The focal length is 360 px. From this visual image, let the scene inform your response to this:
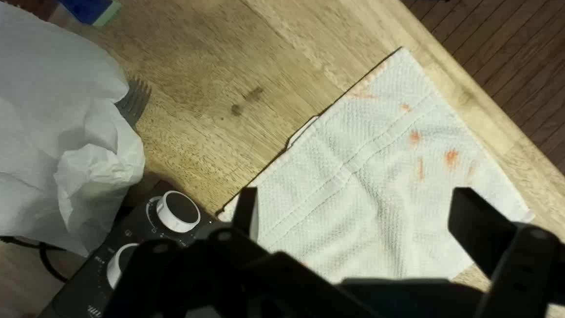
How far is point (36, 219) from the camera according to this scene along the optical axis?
1.238 ft

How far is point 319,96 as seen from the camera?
0.388m

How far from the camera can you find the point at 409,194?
1.380 feet

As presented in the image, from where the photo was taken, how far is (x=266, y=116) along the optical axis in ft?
1.286

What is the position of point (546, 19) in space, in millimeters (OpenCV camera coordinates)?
(826, -437, 1108)

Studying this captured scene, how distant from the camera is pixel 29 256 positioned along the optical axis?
43.5 cm

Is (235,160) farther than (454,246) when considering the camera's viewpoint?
No

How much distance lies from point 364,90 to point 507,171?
20.2cm

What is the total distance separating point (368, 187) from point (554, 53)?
1.120 metres

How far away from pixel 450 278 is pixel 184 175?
1.161 ft

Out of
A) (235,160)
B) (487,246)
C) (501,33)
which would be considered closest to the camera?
(487,246)

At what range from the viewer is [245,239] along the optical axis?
116mm

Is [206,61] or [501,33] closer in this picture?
[206,61]

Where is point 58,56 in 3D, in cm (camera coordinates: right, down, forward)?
(-20.1, -9.2, 32.2)

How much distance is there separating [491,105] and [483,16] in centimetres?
89.6

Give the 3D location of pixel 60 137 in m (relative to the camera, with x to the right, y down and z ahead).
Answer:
(-0.219, -0.021, 0.356)

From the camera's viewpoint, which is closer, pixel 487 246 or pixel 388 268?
pixel 487 246

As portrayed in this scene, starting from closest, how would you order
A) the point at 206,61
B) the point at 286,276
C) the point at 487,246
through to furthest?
the point at 286,276 < the point at 487,246 < the point at 206,61

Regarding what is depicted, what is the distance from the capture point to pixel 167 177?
0.408 m

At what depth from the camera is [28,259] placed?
1.433 ft

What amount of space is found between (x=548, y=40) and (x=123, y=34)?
1.287 metres

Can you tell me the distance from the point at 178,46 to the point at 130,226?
0.615 ft

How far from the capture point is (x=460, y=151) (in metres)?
0.409
